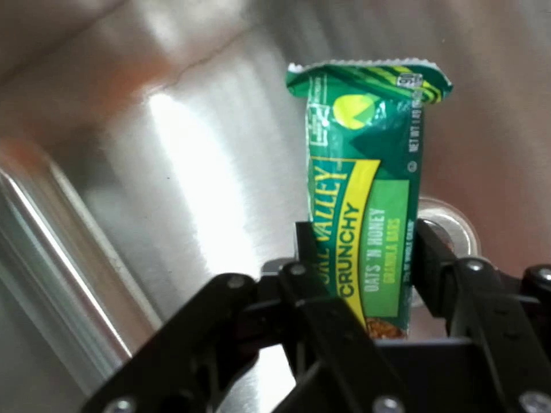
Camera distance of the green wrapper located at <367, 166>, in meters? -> Looks like 0.139 m.
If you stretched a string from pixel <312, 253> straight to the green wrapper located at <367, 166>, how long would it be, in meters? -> I'd say 0.035 m.
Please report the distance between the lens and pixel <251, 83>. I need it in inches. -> 8.7 in.
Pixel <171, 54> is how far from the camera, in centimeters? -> 22.3 cm, roughly.
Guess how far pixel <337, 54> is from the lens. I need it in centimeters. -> The depth is 21.1 cm.
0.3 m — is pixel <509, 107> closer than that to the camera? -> Yes.
